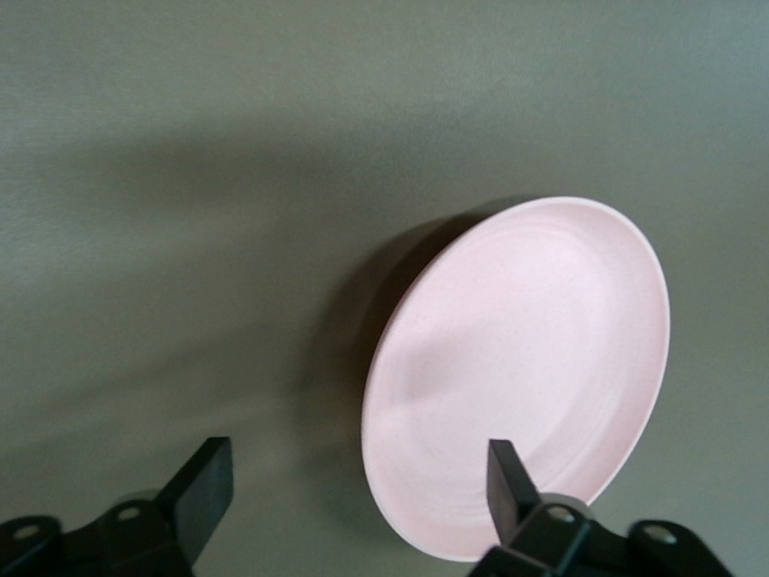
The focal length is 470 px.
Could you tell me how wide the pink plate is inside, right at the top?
190 mm
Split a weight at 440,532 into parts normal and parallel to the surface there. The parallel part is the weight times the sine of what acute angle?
47°
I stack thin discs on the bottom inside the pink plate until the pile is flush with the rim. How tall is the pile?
26 mm
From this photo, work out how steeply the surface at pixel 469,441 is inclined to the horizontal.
1°
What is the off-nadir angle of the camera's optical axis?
27°
